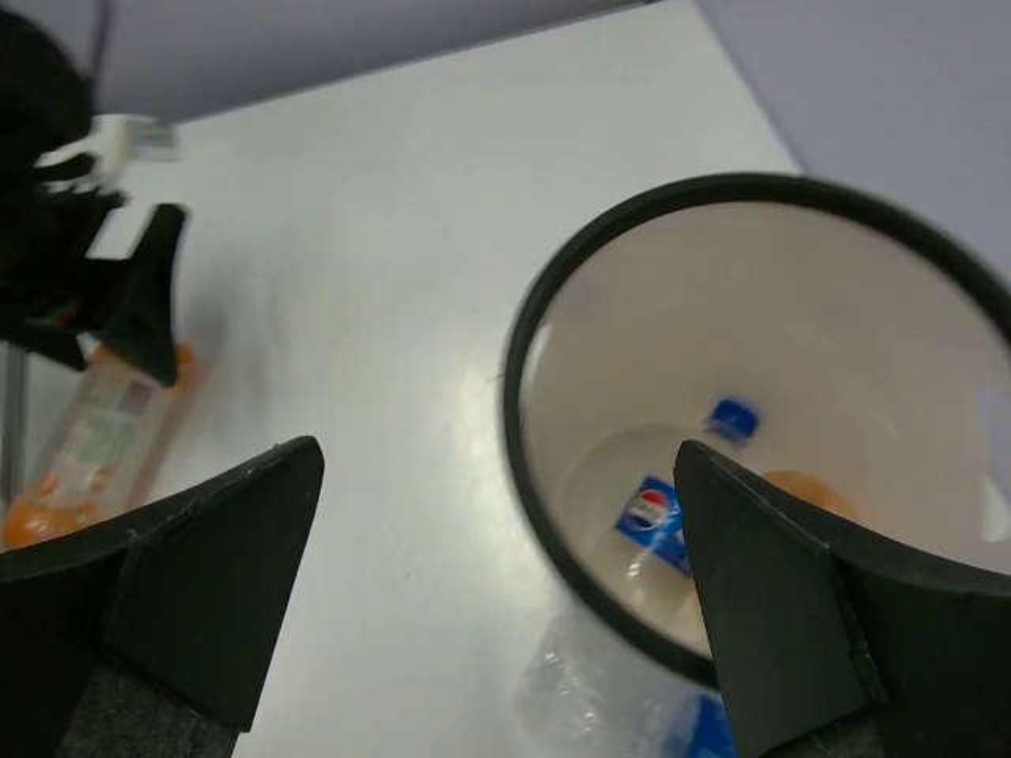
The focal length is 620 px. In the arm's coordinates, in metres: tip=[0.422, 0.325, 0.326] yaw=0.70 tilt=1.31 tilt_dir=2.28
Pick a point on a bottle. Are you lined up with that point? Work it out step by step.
Bottle: at (106, 442)
Where the gripper would land if lowered straight down: (525, 592)
Offset right in the picture ≈ -0.297 m
Offset up in the picture ≈ 0.093 m
Picture right, in the arm's axes = (cos(yaw), sin(yaw)) = (cos(0.70), sin(0.70)) = (0.765, 0.644)
Picture up, in the arm's axes = (-sin(yaw), cos(yaw)) = (-0.644, 0.765)
Move = offset right × picture right + offset up × picture up = -0.297 × (0.765, 0.644) + 0.093 × (-0.644, 0.765) = (-0.287, -0.120) m
Target = tip + move = (0.422, 0.325) + (-0.287, -0.120) = (0.135, 0.205) m
Distance to move = √((-0.287)² + (-0.120)²) = 0.311 m
Lined up (within 0.02 m)? 0.311 ≥ 0.02, so no
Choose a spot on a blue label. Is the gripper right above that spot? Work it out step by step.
Blue label: at (651, 520)
Where the gripper would land if lowered straight down: (525, 592)
Offset right in the picture ≈ 0.077 m
Offset up in the picture ≈ 0.034 m
Picture right, in the arm's axes = (cos(yaw), sin(yaw)) = (cos(0.70), sin(0.70)) = (0.765, 0.644)
Picture up, in the arm's axes = (-sin(yaw), cos(yaw)) = (-0.644, 0.765)
Move = offset right × picture right + offset up × picture up = 0.077 × (0.765, 0.644) + 0.034 × (-0.644, 0.765) = (0.037, 0.076) m
Target = tip + move = (0.422, 0.325) + (0.037, 0.076) = (0.459, 0.401) m
Distance to move = √(0.037² + 0.076²) = 0.085 m
Lined up (within 0.02 m)? 0.085 ≥ 0.02, so no
